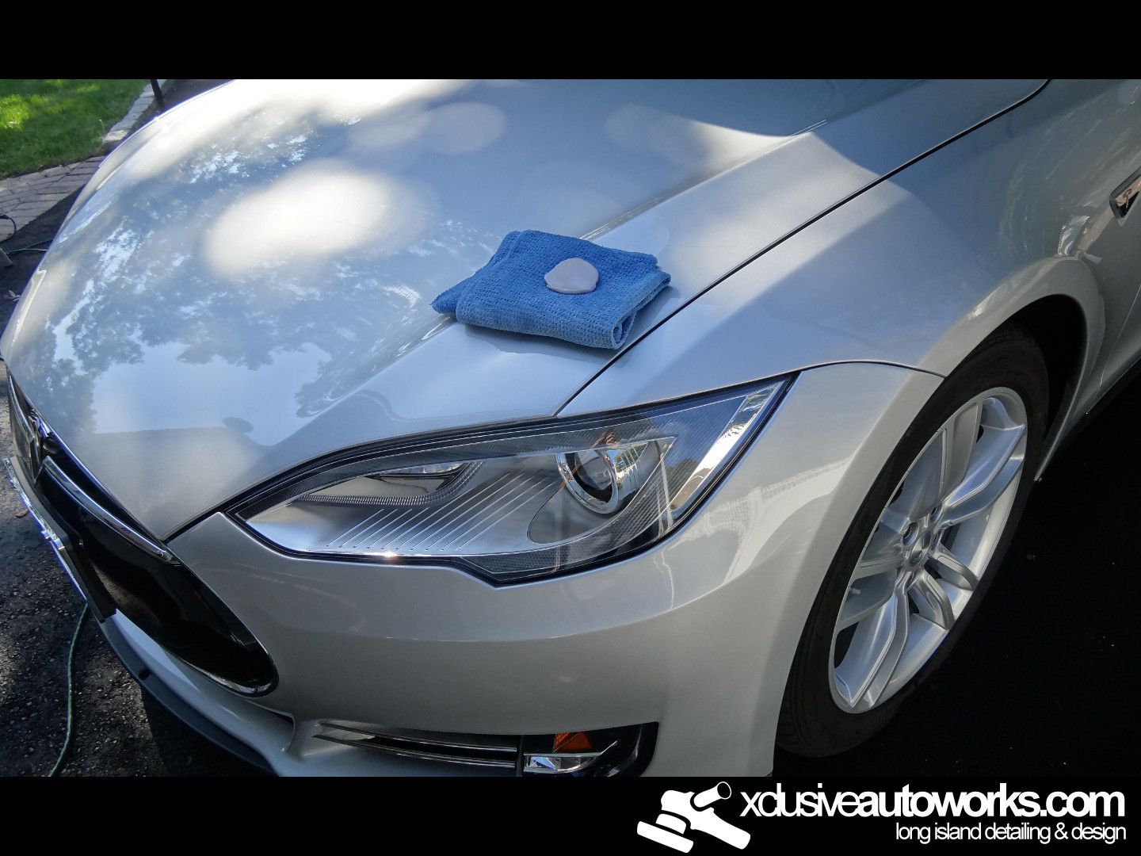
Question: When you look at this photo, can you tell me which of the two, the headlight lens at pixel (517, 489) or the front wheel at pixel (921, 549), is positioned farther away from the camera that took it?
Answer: The front wheel.

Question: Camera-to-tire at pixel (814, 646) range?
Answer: 1.49 m.

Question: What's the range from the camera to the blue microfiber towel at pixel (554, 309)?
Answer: 1.43 m.

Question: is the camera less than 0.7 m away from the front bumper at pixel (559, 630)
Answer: Nope.

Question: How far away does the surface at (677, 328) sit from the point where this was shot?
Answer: 1.41 m.

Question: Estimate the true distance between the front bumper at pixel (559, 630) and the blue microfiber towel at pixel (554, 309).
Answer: 0.36 m.

